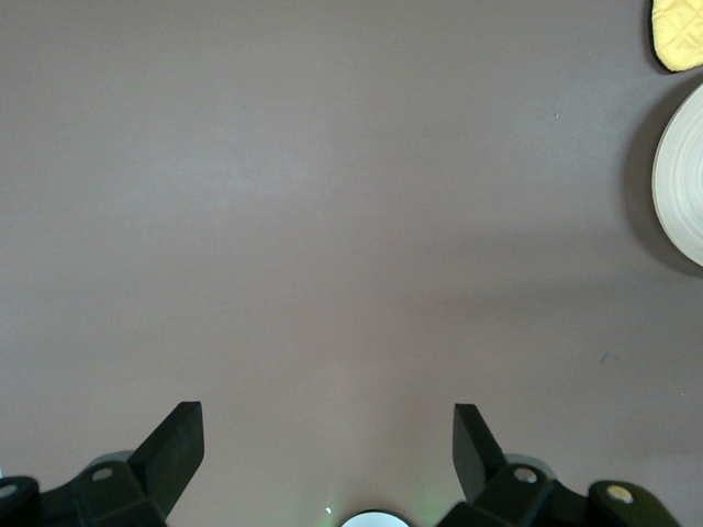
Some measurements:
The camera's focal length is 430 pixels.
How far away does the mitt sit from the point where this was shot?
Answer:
0.568 m
